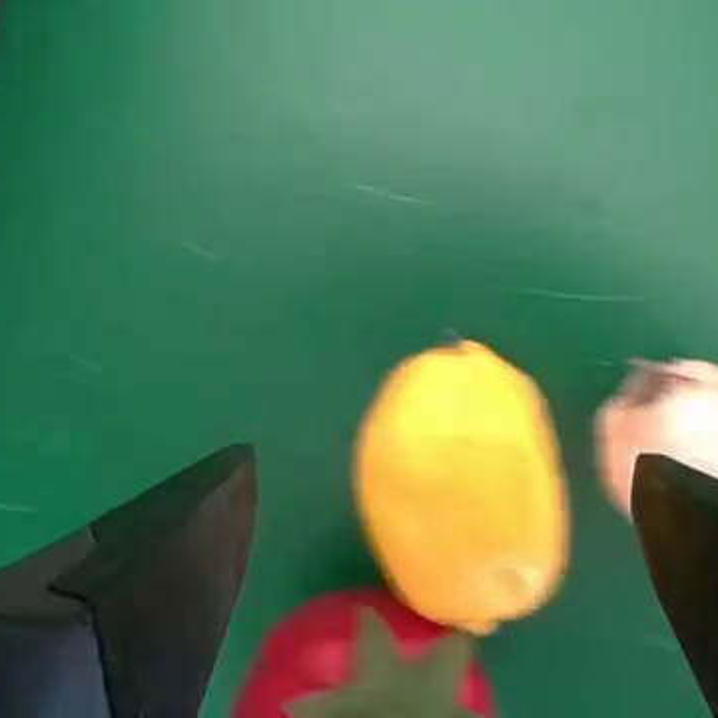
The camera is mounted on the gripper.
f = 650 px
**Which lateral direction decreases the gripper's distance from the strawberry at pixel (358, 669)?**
left

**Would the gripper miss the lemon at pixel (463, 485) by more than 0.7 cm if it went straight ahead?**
yes

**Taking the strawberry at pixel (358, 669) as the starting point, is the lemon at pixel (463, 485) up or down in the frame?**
up

